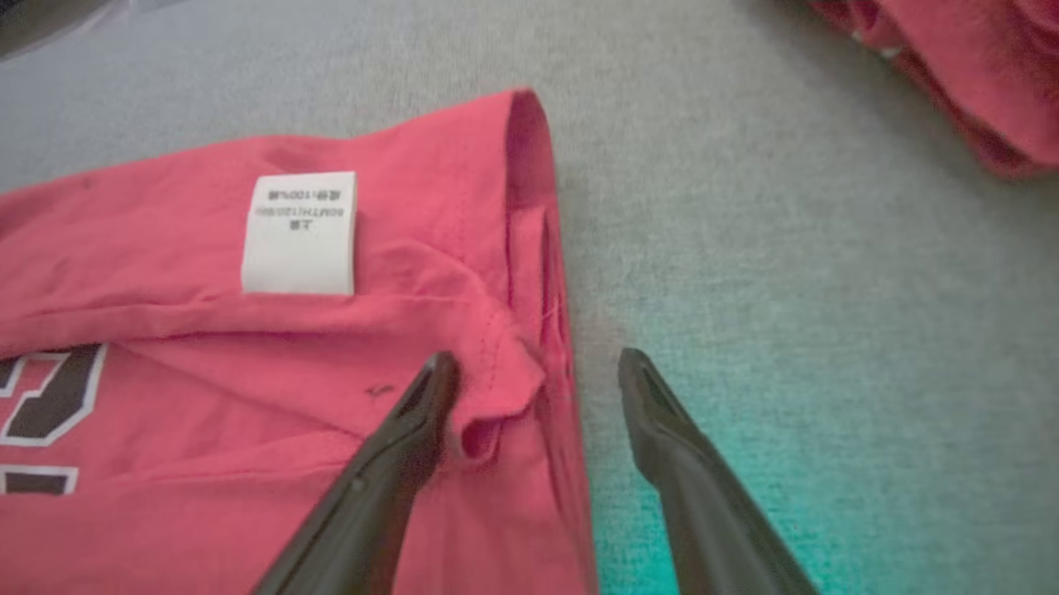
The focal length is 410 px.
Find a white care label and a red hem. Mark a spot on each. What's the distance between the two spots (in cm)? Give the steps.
White care label: pixel (299, 234), depth ~ 10.0 cm
Red hem: pixel (529, 387), depth ~ 8.8 cm
Offset in the image plane ~ 6.7 cm
Depth offset = 10.0 - 8.8 = 1.2 cm
Straight-line distance = sqrt(offset in the image plane**2 + depth offset**2) = sqrt(6.7**2 + 1.2**2) = 6.8 cm
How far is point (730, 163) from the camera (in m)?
0.12
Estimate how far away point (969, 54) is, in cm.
9.5
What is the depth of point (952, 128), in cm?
11.9
